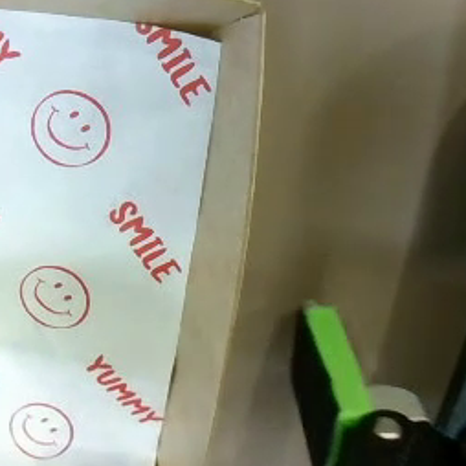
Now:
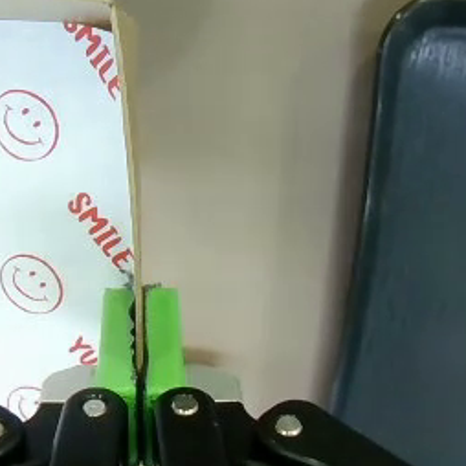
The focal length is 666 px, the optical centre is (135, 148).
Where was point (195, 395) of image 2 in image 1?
on the gripper
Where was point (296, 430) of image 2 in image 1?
on the gripper
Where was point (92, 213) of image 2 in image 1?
moved
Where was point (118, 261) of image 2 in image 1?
moved
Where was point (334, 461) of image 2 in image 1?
on the gripper
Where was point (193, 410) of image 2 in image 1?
on the gripper
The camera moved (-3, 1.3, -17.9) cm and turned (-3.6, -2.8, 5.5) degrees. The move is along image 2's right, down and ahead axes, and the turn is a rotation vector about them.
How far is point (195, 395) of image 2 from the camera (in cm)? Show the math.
Match in image 1: it moves with the camera, so can't triangulate
Depth by eye ~ 10.4 cm
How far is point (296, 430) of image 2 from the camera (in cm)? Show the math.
Match in image 1: it moves with the camera, so can't triangulate
Depth by eye ~ 9.5 cm
